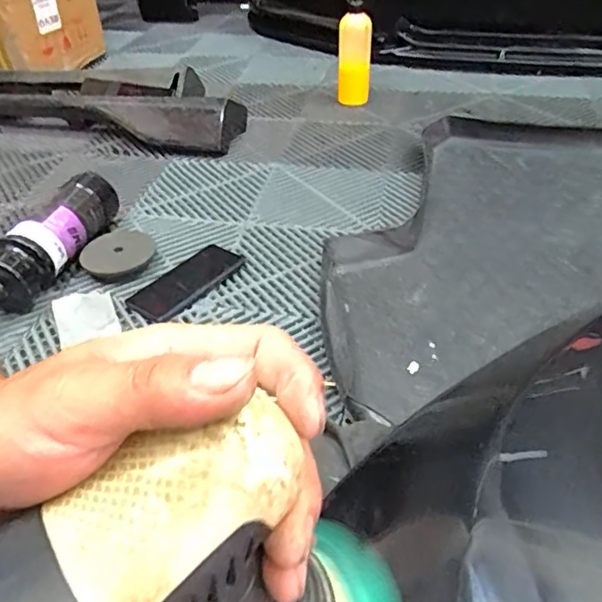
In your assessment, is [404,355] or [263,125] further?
[263,125]

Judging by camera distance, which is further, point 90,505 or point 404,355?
point 404,355

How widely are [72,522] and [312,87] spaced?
50.72 inches

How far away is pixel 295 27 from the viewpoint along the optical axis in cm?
160.6

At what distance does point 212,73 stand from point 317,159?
53.3cm

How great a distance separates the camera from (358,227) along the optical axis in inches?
34.14

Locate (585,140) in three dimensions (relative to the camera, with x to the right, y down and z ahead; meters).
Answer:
(0.496, -0.280, 1.000)

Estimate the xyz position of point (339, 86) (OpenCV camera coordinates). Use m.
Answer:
(0.084, -0.467, 1.246)

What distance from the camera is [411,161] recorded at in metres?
1.000

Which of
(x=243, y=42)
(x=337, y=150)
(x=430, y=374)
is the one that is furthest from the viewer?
(x=243, y=42)

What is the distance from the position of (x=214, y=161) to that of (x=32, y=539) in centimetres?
93.1

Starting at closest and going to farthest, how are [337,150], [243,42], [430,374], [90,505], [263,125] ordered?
1. [90,505]
2. [430,374]
3. [337,150]
4. [263,125]
5. [243,42]

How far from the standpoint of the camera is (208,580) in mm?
158

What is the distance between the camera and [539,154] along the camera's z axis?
3.230 feet

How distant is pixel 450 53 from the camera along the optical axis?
1331 millimetres

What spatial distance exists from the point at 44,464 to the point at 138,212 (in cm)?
78.5

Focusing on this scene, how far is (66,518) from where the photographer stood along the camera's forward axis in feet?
0.554

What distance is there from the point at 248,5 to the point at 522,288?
140.4cm

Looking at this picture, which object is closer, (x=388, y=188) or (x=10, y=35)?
(x=388, y=188)

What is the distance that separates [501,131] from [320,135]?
33.5 cm

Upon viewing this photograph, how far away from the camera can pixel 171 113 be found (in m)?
1.088

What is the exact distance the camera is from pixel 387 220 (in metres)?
0.851

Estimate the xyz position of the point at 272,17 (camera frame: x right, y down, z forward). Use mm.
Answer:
(-82, -831, 1680)
